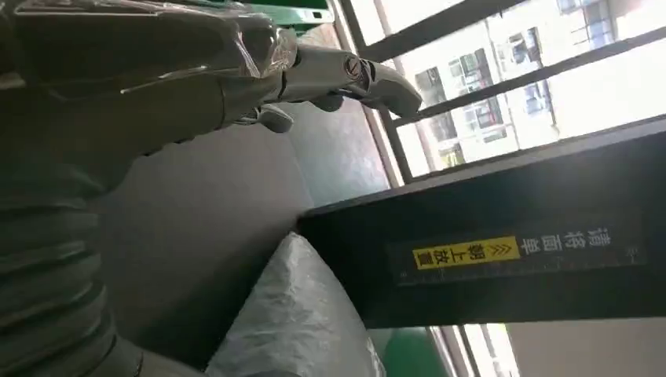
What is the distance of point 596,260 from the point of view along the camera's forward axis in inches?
10.41

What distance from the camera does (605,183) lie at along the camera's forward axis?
24.5cm

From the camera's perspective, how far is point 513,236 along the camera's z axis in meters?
0.287

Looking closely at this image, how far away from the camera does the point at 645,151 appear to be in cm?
22.9

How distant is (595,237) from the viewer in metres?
0.260
